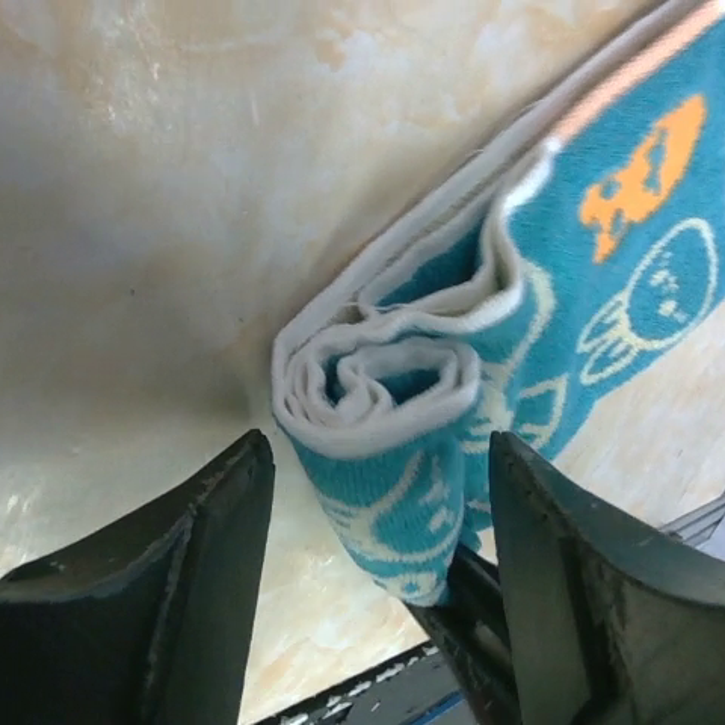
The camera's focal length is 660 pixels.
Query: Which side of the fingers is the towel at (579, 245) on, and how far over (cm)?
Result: Estimate: 5.5 cm to the right.
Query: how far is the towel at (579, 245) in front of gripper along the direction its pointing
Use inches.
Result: Around 2.3 in to go.
